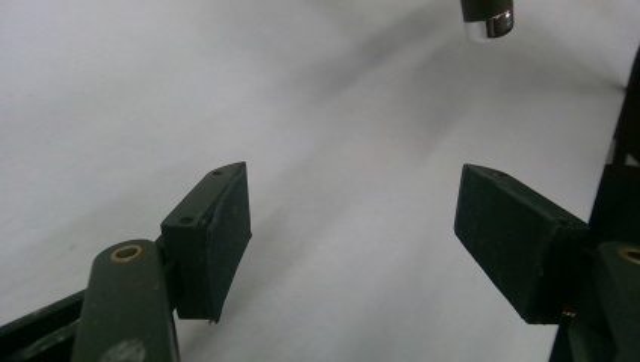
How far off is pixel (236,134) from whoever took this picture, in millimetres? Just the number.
155

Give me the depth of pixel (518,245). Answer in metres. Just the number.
0.077

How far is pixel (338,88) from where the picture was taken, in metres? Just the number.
0.188

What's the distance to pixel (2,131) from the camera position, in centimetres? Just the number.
12.4

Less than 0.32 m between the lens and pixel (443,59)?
yes

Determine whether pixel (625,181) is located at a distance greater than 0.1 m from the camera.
yes

